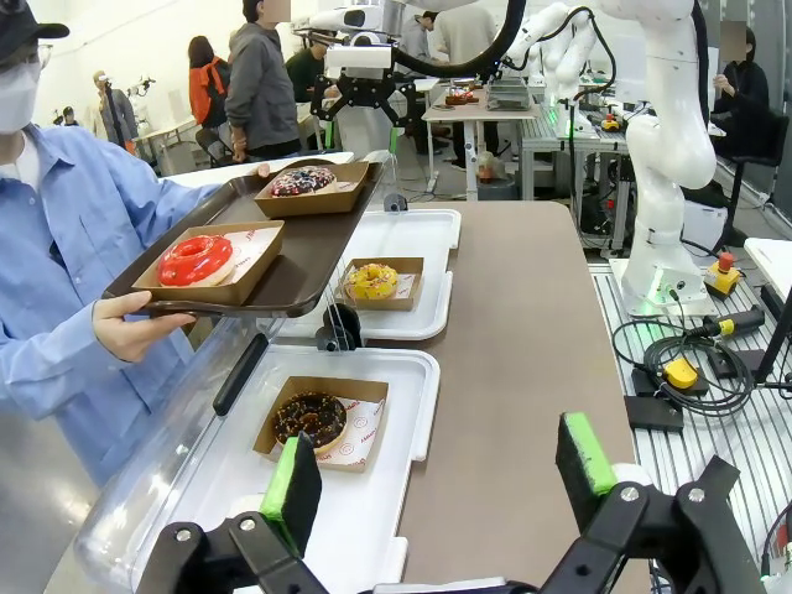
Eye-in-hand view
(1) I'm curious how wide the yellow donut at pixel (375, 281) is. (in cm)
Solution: 9.0 cm
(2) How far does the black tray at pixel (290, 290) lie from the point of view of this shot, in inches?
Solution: 17.4 in
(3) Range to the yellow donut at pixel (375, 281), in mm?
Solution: 768 mm
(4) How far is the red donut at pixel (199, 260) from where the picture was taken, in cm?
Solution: 43.7 cm
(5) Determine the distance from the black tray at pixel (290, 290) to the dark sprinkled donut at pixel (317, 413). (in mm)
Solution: 181 mm
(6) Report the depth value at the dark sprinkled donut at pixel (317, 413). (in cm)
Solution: 54.0 cm
